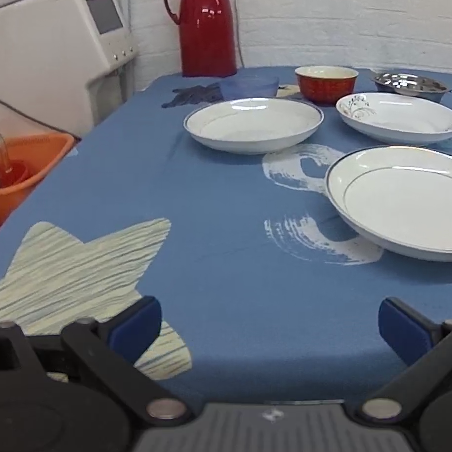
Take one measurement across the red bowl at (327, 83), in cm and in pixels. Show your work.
True size: about 9.1 cm
Edges: (298, 84), (354, 87)
Size in the image = sqrt((354 - 298)^2 + (87 - 84)^2) = 56 px
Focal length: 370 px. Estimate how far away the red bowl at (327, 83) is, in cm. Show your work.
Depth = focal length * true size / size in the image = 370 * 9.1 / 56 = 60.1 cm
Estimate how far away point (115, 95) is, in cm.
87.4
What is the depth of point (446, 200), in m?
0.32
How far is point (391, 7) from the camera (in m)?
0.85
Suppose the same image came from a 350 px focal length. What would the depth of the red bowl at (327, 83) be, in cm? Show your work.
Depth = focal length * true size / size in the image = 350 * 9.1 / 56 = 56.9 cm
